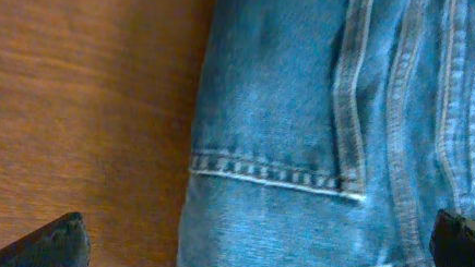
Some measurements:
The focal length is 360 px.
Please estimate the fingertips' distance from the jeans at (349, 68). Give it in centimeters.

roughly 14 cm

